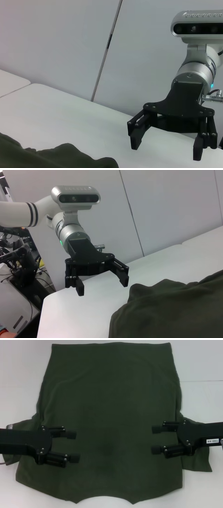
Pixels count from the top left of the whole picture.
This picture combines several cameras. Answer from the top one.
Along the viewing direction, how far away is pixel x=58, y=128 (centimeters)?
Answer: 62.5 cm
At what distance from the camera does pixel x=188, y=125 appear (centimeters)?
Answer: 38.8 cm
Need depth of pixel x=71, y=52 from the camera. Give it in centimeters.
Answer: 81.8 cm
How far is pixel x=71, y=52 to pixel x=188, y=125 (centimeters)?
Answer: 49.7 cm
